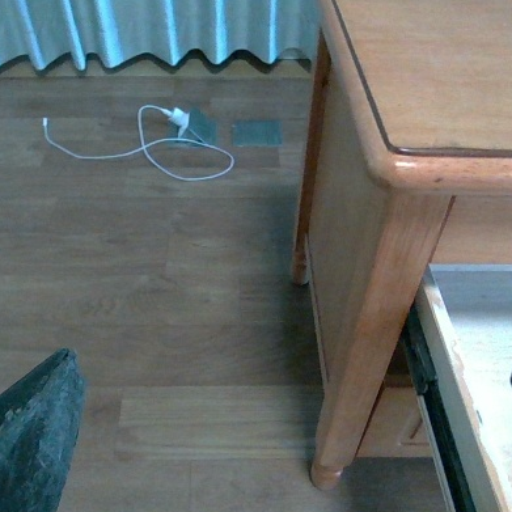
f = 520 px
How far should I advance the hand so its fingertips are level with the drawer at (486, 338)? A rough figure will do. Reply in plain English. Only counting the approach direction, the drawer at (486, 338) is forward of the fingertip plane by 27 cm.
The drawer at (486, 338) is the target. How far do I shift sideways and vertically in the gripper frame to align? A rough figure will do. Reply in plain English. The sideways and vertical offset from the gripper's axis to the drawer at (486, 338) is 20 cm to the right and 21 cm down.
